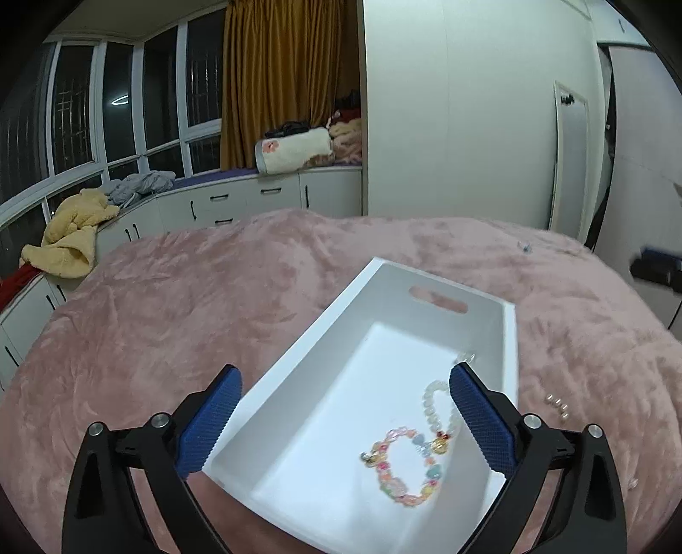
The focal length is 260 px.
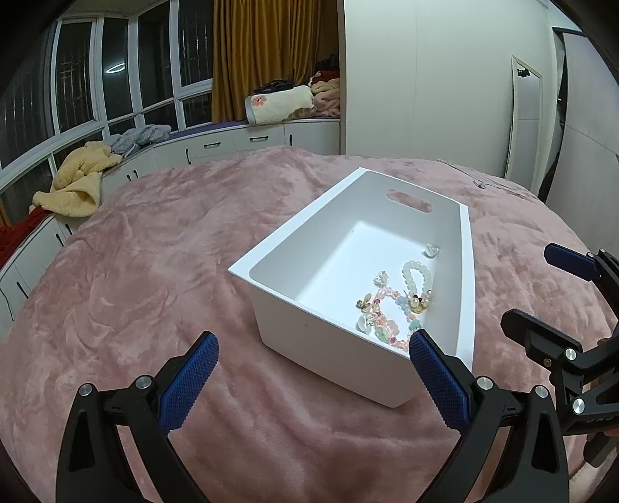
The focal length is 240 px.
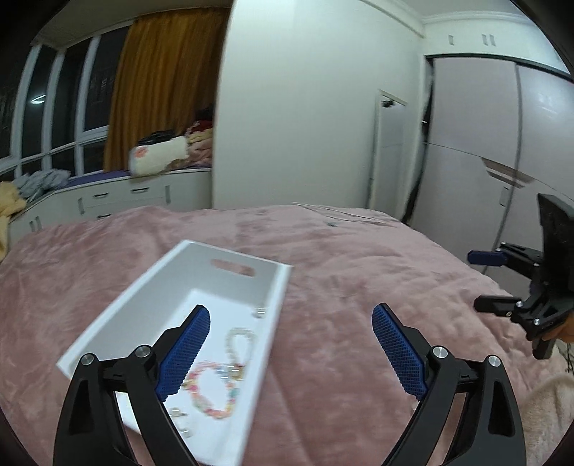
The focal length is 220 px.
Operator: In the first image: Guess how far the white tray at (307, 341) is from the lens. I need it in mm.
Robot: 206 mm
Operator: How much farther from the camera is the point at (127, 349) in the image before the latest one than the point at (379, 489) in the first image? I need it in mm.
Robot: 36 mm
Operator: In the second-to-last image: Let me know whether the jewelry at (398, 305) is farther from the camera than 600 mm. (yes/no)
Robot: No
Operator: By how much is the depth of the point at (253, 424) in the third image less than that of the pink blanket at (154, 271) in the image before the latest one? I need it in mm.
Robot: 146 mm
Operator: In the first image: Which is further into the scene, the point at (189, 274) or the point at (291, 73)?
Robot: The point at (291, 73)
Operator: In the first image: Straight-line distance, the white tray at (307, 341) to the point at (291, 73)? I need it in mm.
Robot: 2101 mm
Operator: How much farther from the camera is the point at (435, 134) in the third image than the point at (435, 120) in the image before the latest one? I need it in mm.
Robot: 424 mm
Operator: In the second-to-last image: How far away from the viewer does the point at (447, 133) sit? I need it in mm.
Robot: 1102 mm
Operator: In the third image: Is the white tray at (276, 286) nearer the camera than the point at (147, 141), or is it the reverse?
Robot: The white tray at (276, 286)
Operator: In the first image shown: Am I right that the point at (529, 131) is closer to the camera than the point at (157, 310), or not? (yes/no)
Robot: No
